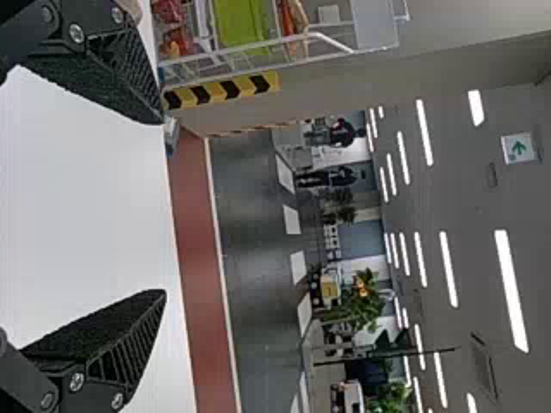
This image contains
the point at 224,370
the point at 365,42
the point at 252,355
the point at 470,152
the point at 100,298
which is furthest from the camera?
the point at 470,152

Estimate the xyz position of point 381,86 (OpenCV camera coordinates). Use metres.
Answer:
(0.725, -0.818, 2.489)

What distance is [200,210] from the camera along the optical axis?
299.9cm

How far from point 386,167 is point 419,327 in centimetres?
376.8

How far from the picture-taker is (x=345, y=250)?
9036mm

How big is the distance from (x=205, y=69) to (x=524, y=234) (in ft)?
10.20

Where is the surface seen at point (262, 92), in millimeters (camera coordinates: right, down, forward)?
(-76, -717, 2352)

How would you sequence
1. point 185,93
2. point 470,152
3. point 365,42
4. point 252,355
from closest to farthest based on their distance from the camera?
point 365,42, point 185,93, point 252,355, point 470,152

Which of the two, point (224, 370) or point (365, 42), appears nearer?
point (365, 42)

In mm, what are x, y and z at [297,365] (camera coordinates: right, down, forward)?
(345, 2477, 5802)

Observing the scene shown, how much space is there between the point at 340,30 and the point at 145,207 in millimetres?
2089

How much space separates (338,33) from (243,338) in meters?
2.69

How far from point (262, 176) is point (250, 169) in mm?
690

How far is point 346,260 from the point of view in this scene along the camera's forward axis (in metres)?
9.01

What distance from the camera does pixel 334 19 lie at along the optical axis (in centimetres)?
222.0

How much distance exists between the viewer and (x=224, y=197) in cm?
364.6

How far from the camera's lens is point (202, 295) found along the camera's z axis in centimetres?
275.7

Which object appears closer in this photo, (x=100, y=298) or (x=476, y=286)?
(x=100, y=298)

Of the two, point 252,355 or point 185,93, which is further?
point 252,355

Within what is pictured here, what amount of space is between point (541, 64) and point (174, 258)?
2856 millimetres

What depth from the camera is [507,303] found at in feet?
12.83

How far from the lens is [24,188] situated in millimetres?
349

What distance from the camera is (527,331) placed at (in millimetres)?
3489
